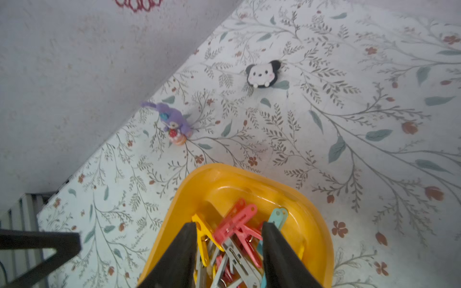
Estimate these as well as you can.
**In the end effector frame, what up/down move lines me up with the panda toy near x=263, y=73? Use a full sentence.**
The up/down move of the end effector in its own frame that lines it up with the panda toy near x=263, y=73 is 6.2 centimetres up.

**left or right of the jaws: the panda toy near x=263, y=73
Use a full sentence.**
In this image, the panda toy near x=263, y=73 sits on the gripper's right.

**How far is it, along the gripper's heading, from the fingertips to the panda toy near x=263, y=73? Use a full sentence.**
Along the gripper's pointing direction, the panda toy near x=263, y=73 lies ahead of the fingertips by 22.5 centimetres.

